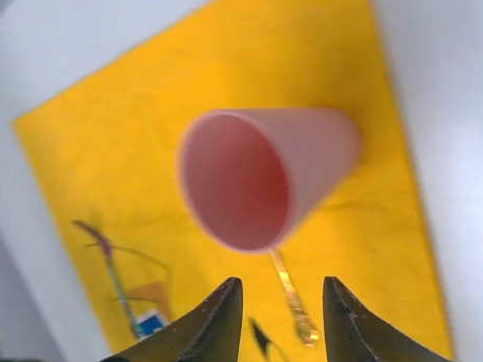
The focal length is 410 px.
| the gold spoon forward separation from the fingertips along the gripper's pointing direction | 110 mm |
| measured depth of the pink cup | 292 mm |
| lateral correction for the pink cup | left |
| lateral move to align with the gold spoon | 20 mm to the right |
